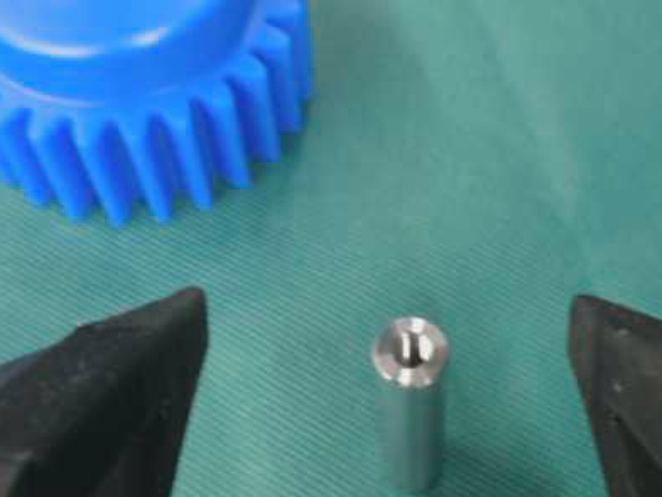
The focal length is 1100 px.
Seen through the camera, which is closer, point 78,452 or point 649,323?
point 78,452

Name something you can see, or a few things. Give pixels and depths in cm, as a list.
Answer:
- shaft [412, 401]: 16.9 cm

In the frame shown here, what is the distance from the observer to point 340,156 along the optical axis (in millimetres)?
247

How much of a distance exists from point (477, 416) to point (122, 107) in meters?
0.092

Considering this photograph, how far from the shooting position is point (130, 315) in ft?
0.451

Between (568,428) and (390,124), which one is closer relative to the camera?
(568,428)

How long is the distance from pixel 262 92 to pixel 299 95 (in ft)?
0.077

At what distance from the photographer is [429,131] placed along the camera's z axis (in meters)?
0.250

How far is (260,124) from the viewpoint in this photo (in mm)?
233

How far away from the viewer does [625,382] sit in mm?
128

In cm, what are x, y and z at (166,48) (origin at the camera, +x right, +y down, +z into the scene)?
(-3.1, -3.8, 21.2)

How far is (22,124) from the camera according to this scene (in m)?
0.224

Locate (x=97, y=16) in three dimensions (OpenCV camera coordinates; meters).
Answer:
(-0.044, -0.044, 0.214)

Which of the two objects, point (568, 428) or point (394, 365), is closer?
point (394, 365)

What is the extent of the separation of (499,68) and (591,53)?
0.89 inches

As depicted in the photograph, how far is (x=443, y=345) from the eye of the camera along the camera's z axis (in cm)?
16.6

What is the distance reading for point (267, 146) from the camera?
0.239 metres

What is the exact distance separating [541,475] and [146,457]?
96 mm
